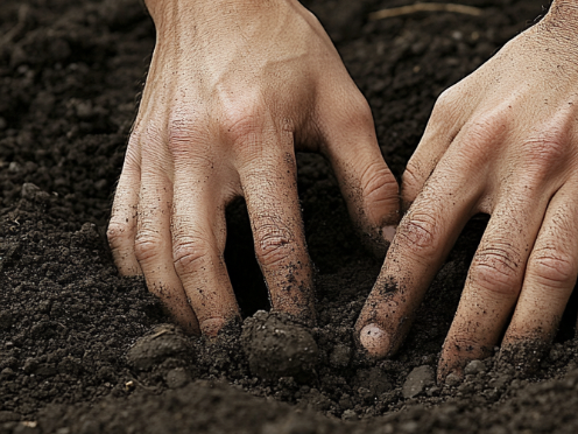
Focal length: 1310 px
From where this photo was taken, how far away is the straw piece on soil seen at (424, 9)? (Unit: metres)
Roughly 0.612 metres.

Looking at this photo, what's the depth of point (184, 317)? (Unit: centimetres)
Roughly 43.5 centimetres from the viewpoint.

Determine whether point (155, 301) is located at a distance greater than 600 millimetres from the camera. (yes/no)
No

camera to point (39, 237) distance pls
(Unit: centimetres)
Approximately 44.9 centimetres.

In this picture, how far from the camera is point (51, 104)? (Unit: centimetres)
53.4 centimetres.

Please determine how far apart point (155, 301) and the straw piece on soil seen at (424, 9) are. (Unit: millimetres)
Best guess: 224 millimetres.

